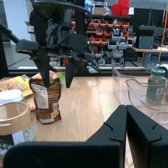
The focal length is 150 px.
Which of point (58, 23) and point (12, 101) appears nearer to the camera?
point (12, 101)

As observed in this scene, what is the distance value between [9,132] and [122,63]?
7.413 ft

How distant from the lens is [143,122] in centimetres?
7.1

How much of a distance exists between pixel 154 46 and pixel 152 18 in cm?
218.6

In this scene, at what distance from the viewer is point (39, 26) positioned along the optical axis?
0.364m

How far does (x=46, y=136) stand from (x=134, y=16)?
4450 millimetres

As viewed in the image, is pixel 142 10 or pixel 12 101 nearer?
pixel 12 101

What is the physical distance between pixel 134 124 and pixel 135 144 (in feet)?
0.036

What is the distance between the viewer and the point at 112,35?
7.180 feet

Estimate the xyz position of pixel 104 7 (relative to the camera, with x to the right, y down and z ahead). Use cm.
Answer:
(30.6, -110.4, 215.6)

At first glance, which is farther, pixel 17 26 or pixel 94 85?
pixel 17 26

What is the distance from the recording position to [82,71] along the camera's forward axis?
2.508ft

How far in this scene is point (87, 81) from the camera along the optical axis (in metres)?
0.694

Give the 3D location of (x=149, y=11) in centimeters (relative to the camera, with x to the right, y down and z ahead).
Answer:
(181.8, -201.1, 392.9)

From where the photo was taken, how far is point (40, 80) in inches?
14.67

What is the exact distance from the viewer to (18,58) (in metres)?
3.749

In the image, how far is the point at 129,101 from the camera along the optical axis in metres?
0.451
